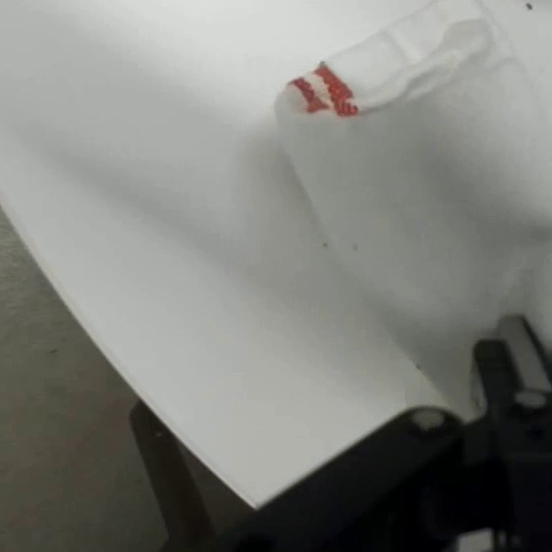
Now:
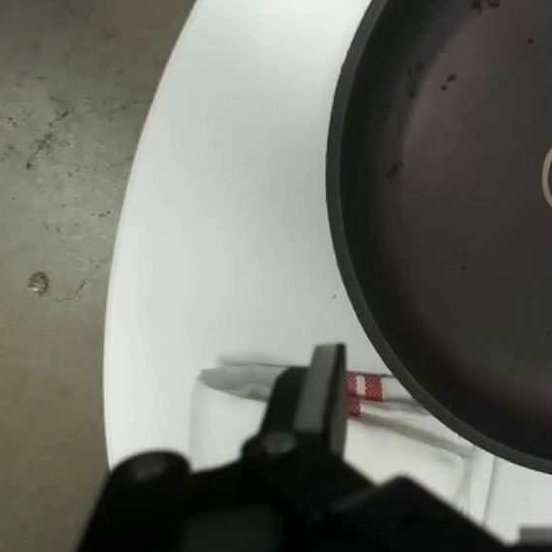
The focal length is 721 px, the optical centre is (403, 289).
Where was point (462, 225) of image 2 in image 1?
out of view
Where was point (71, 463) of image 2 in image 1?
[17, 431]
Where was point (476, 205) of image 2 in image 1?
out of view
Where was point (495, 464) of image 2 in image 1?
out of view
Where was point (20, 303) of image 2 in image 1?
out of view
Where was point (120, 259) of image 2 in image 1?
out of view
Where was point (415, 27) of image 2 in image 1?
out of view
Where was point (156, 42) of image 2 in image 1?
out of view
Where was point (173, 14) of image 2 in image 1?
out of view
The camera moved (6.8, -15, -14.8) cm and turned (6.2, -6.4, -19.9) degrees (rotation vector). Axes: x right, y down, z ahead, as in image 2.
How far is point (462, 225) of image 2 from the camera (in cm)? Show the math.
Same point in image 1: out of view, so can't triangulate
Depth by eye ≈ 40.1 cm
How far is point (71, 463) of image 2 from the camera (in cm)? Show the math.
Same point in image 1: (17, 431)
Lens distortion: small
Without the rotation = (17, 431) rotated by (-6.2, 6.4, 19.9) degrees = (72, 380)
Parallax in y = 380 − 463 = -83 px
Pixels from centre = 380 − 289 = 91 px
Depth = (focal length × move down − pixels from centre × move ahead) ÷ parallax = (721 × (-15) − 91 × (-14.8)) ÷ (-83) = (-10815 − (-1346.8)) ÷ (-83) = -9468.2 ÷ (-83) = 114.1 cm
